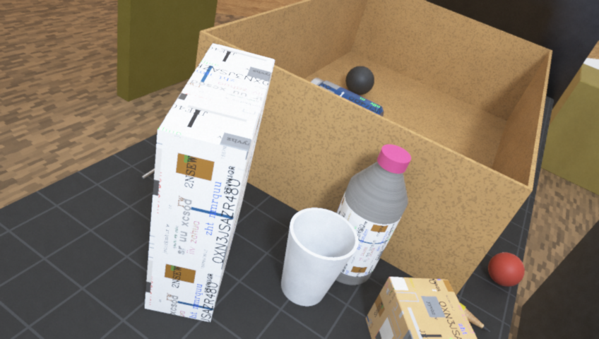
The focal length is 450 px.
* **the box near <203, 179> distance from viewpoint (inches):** 12.7
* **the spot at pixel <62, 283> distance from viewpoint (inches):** 16.4
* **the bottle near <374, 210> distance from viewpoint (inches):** 17.2
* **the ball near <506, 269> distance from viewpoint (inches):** 21.2
